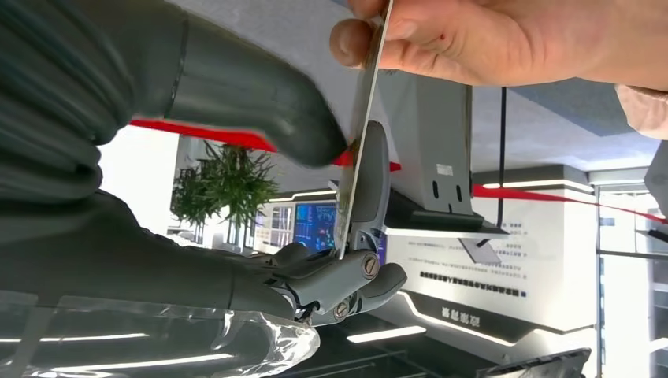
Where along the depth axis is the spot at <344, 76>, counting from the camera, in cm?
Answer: Relative to the camera, the spot at <344, 76> sits at a depth of 243.3cm.
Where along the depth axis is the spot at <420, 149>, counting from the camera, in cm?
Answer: Relative to the camera, the spot at <420, 149> sits at a depth of 98.0cm.
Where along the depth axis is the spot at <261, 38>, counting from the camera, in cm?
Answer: Relative to the camera, the spot at <261, 38> sits at a depth of 198.8cm.
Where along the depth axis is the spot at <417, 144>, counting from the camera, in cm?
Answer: Relative to the camera, the spot at <417, 144> sits at a depth of 98.3cm.
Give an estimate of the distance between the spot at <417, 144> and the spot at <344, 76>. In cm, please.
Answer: Measured point to point, the spot at <417, 144> and the spot at <344, 76> are 161.6cm apart.
